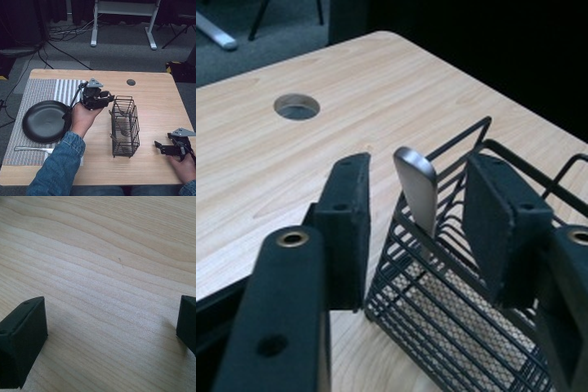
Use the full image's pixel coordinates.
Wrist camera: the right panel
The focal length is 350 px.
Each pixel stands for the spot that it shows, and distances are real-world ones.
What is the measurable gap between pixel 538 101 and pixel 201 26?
151.6 centimetres

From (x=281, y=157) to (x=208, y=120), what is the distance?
0.089 m

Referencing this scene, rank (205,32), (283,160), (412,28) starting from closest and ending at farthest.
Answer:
(283,160) < (412,28) < (205,32)

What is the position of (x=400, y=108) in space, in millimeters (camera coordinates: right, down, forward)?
(11, -105, 426)

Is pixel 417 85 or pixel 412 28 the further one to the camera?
pixel 412 28

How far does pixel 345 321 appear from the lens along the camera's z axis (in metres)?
0.246

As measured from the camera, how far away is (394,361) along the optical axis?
234 mm

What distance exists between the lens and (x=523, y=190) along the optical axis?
88 mm

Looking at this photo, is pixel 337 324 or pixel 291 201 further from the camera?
pixel 291 201

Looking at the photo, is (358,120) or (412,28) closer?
(358,120)

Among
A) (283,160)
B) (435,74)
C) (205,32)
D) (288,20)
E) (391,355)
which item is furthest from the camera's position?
(288,20)

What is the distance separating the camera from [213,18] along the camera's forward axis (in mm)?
1751

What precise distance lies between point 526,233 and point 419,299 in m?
0.196

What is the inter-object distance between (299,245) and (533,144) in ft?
1.341

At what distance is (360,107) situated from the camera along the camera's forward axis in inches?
16.24

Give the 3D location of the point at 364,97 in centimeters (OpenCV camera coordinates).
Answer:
(-3.2, -12.0, 42.8)

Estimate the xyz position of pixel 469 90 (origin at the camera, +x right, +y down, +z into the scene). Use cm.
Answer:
(10.7, -14.5, 48.5)

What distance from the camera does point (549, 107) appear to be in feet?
3.509

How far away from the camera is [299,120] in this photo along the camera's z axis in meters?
0.379

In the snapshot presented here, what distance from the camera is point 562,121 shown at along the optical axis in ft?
3.477

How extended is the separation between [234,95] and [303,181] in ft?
0.484

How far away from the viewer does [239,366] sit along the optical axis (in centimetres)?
4.7
